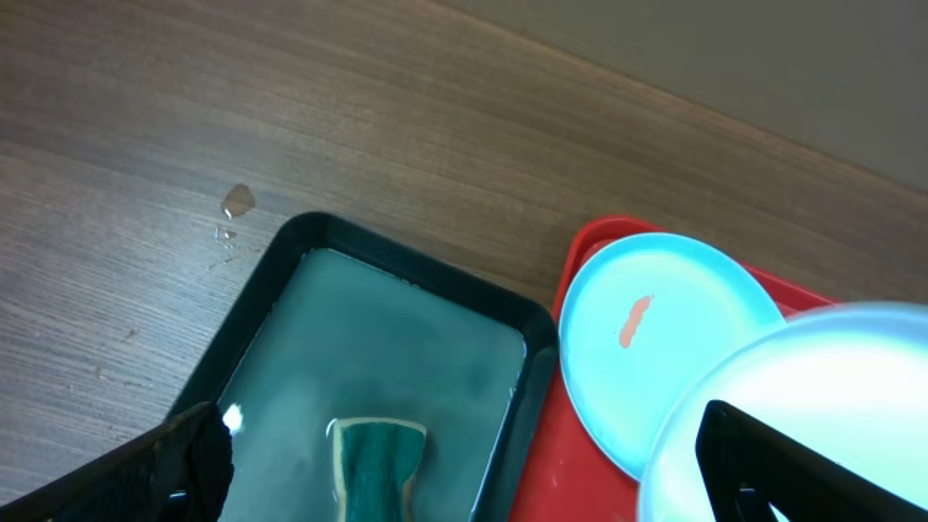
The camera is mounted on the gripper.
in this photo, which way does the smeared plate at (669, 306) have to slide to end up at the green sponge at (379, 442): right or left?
left
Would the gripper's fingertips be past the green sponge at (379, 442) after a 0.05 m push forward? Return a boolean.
false
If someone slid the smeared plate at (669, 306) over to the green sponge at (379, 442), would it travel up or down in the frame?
down
